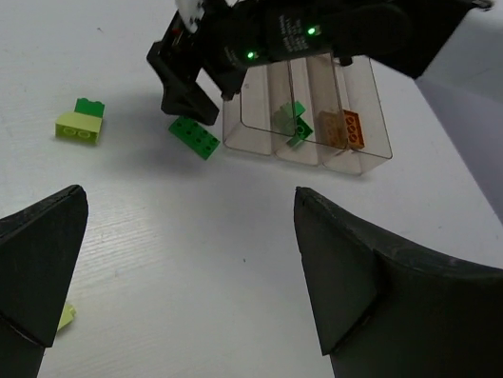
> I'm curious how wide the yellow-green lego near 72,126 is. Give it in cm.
roughly 4.6cm
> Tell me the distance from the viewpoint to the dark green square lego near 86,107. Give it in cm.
roughly 42.4cm
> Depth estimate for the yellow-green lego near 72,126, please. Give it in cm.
roughly 40.9cm
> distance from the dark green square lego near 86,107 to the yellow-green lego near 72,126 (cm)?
roughly 2.9cm
